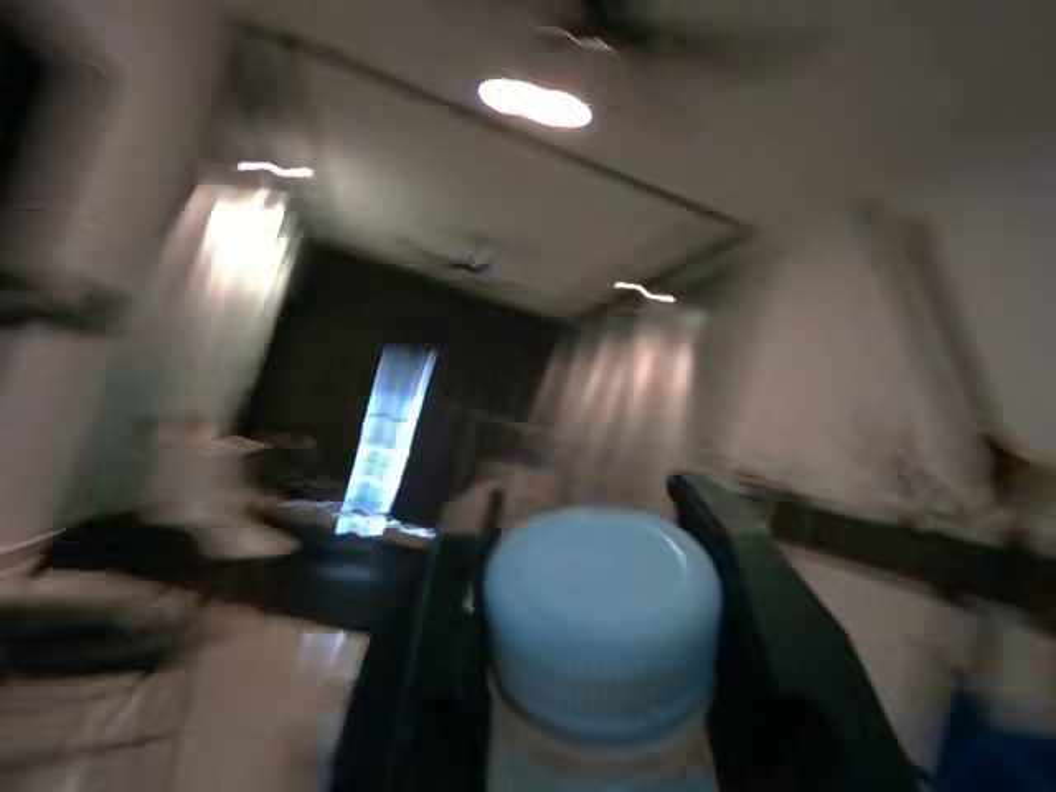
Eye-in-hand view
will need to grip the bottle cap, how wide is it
around 1.0 in

